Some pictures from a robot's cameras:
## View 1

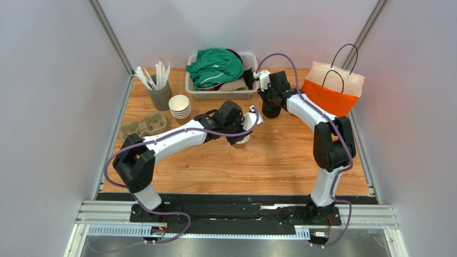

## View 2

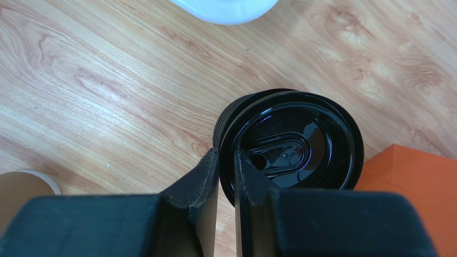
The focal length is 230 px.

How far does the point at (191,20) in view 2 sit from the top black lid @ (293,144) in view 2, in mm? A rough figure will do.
154 mm

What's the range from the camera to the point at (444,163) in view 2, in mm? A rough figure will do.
203 mm

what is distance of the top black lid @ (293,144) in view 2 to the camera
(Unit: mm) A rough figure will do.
151 mm

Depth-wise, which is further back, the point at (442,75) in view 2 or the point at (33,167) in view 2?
the point at (442,75) in view 2

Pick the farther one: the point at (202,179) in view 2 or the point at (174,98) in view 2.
the point at (174,98) in view 2

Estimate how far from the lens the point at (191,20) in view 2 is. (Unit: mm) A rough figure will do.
221 mm

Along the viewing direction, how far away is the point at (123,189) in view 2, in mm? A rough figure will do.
236 mm

